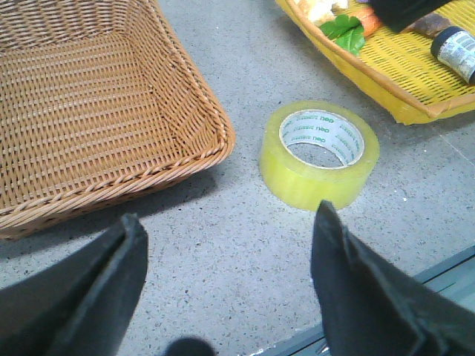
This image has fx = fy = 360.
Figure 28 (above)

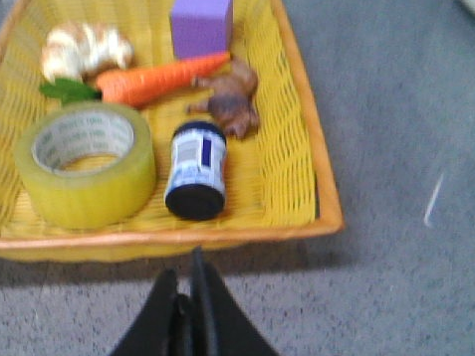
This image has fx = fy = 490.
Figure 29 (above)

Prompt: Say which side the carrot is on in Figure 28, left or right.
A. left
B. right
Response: B.

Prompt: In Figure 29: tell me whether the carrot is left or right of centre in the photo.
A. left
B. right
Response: A.

